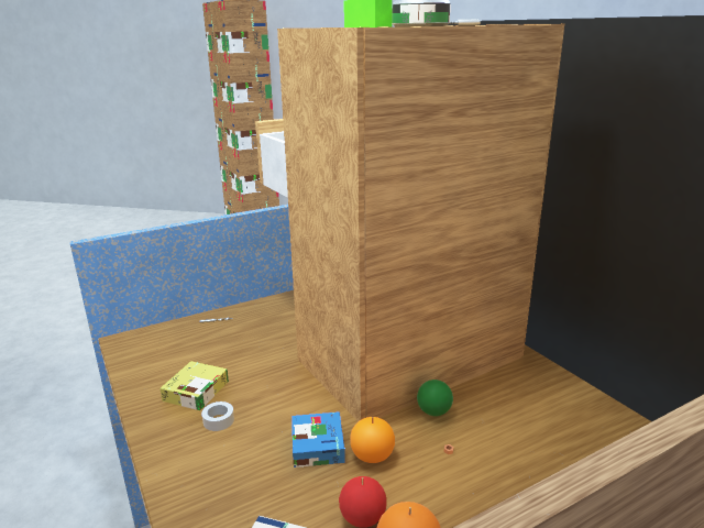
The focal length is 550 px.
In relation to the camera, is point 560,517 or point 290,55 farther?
point 290,55

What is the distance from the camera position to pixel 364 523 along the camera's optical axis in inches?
26.27

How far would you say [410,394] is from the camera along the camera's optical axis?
0.90 meters

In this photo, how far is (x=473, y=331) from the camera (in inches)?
36.82

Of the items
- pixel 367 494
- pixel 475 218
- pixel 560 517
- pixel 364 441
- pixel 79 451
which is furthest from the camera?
pixel 79 451

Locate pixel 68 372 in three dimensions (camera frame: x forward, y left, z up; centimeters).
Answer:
(211.0, 107.7, -41.2)

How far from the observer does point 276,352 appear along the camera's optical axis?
1.06m

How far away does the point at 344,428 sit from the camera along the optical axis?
2.823 feet

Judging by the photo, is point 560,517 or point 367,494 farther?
point 367,494

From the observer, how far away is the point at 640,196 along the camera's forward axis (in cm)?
91.0

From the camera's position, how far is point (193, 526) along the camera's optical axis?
69.5 centimetres

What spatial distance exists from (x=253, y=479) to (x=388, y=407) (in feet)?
0.78

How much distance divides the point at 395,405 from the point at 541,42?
59.1 centimetres

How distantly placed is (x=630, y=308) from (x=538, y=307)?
217mm

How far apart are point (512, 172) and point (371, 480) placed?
496 millimetres

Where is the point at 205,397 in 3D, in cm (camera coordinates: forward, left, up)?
(91.3, 24.2, -22.0)

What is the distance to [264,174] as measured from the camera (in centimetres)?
105.6

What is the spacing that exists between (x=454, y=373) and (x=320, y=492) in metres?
0.32

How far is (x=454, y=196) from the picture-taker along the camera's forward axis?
81.0cm

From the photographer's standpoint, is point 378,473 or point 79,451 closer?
point 378,473

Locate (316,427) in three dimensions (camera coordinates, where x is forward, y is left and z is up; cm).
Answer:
(82.3, 5.3, -24.2)

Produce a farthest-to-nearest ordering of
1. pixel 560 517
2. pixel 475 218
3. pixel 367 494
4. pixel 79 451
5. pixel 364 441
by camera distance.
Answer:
pixel 79 451 → pixel 475 218 → pixel 364 441 → pixel 367 494 → pixel 560 517

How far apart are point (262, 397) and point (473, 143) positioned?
0.53 m
